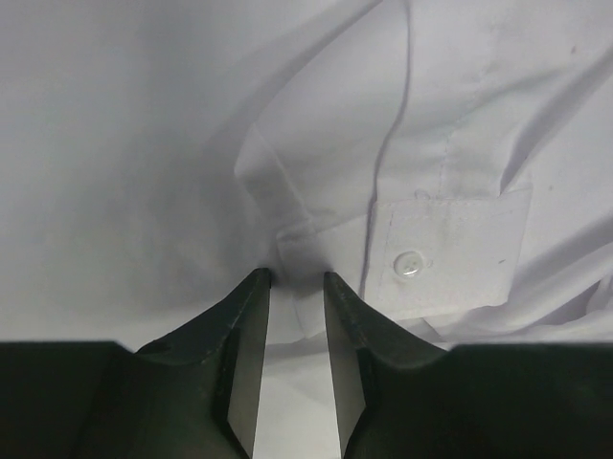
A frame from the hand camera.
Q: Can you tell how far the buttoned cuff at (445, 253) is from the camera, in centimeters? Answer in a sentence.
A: The buttoned cuff at (445, 253) appears at a camera distance of 15.4 centimeters.
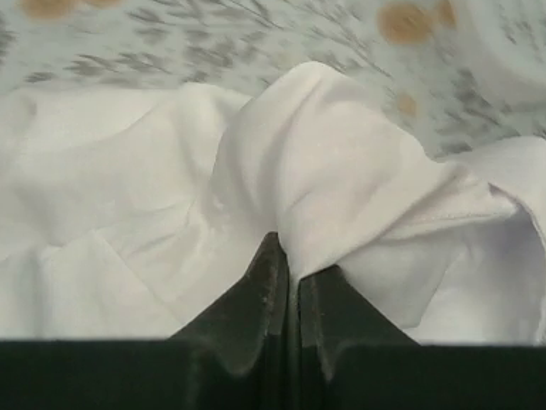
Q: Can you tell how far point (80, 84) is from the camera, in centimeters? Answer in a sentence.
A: Point (80, 84) appears at a camera distance of 38.5 centimeters.
